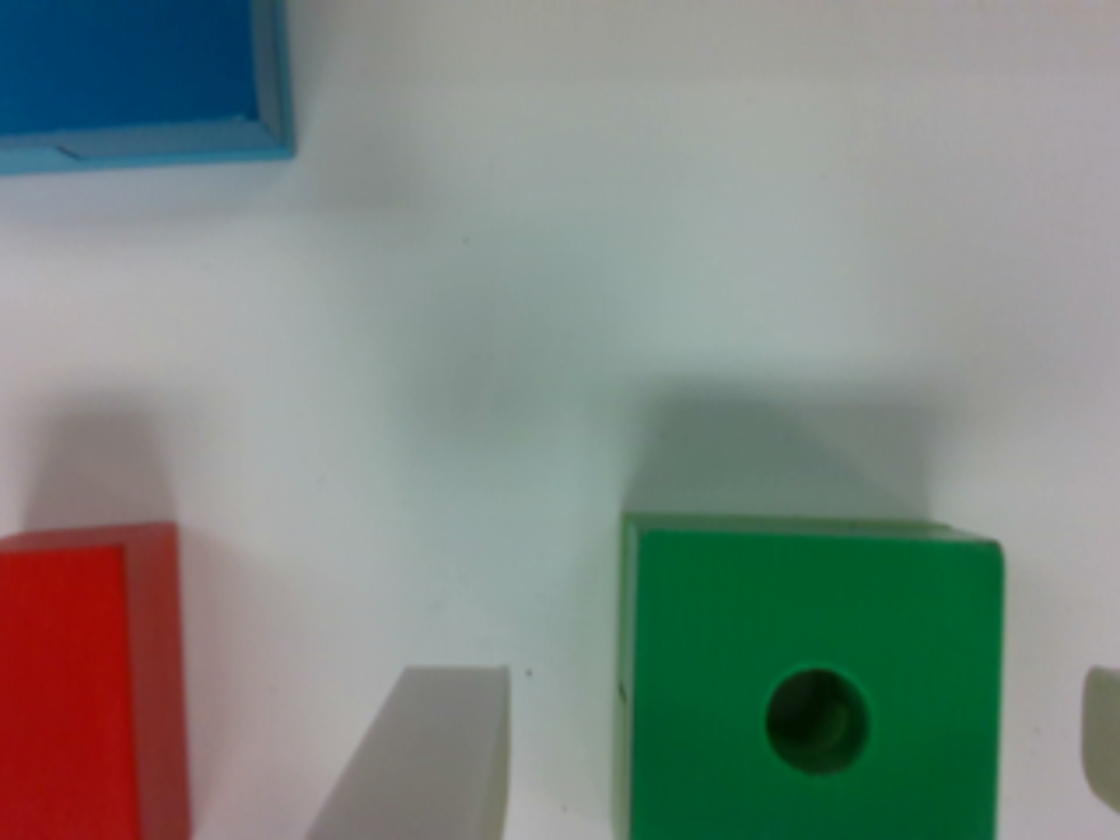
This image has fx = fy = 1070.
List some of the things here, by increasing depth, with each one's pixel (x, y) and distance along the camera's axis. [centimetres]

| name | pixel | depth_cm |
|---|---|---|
| red block | [92, 687] | 15.1 |
| blue block | [85, 85] | 15.2 |
| green block | [782, 680] | 15.5 |

